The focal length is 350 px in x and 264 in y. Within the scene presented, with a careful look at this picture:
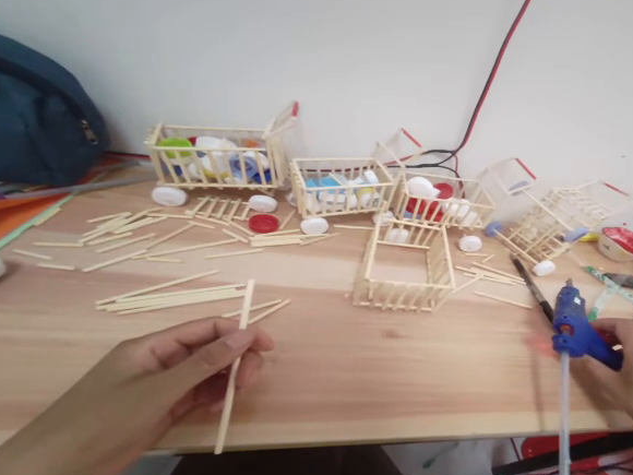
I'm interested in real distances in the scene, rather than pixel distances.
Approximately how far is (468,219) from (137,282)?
0.366 m

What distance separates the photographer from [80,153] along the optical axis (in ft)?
1.443

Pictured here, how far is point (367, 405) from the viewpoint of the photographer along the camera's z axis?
281 millimetres

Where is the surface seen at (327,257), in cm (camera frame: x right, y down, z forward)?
(1.6, 3.1, 41.4)

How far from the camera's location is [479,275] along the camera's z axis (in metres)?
0.406

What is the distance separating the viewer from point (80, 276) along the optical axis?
15.05 inches

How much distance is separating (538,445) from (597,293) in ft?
2.560

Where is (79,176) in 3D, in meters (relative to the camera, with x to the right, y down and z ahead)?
(-0.233, -0.085, 0.465)

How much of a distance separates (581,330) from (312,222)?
0.334 meters

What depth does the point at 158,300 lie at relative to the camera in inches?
14.07

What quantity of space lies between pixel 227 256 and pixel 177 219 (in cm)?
8.9

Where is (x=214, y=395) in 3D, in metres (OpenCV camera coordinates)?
(-0.064, 0.145, 0.276)

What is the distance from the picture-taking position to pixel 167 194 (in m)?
0.462

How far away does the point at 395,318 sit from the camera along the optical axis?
34.6cm

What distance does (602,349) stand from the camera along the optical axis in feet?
0.862

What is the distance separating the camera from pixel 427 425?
266mm
